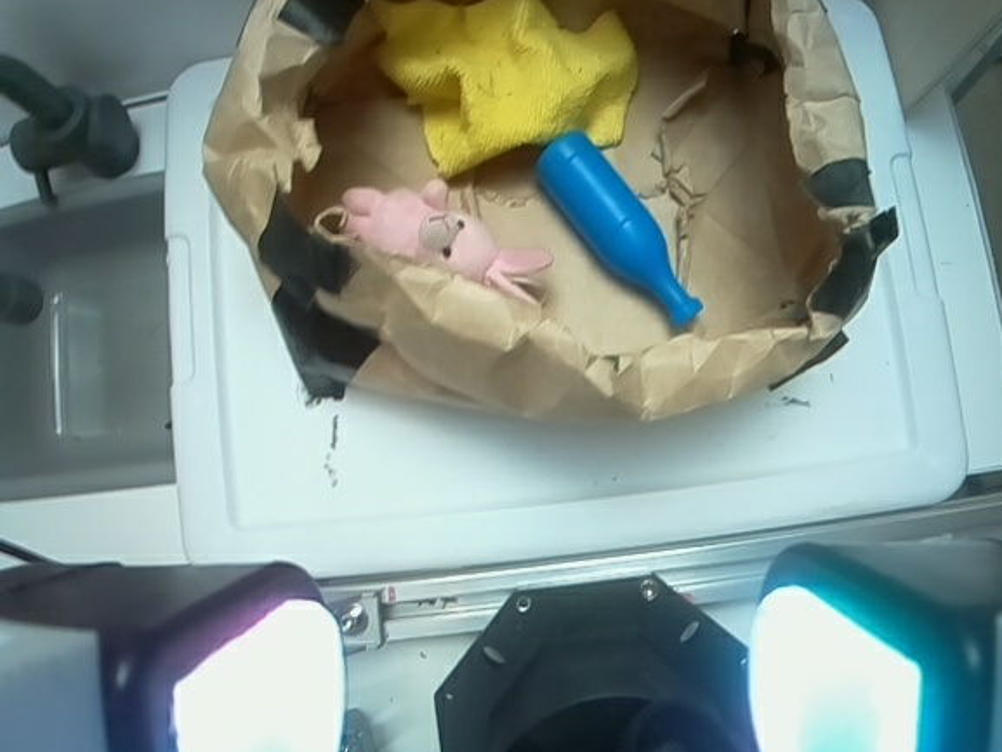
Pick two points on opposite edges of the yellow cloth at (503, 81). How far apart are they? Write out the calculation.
True span ≈ 12.1 cm
Endpoints: (400, 88), (636, 73)
Span in pixels = sqrt((636 - 400)^2 + (88 - 73)^2) = 236 px
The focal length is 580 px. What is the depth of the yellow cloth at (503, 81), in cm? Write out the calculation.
Depth = focal length * true span / span in pixels = 580 * 12.1 / 236 = 29.7 cm
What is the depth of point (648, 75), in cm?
30.3
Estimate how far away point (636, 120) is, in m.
0.305
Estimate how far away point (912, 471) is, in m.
0.309
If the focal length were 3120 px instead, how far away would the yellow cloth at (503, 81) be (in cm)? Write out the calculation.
Depth = focal length * true span / span in pixels = 3120 * 12.1 / 236 = 160.0 cm
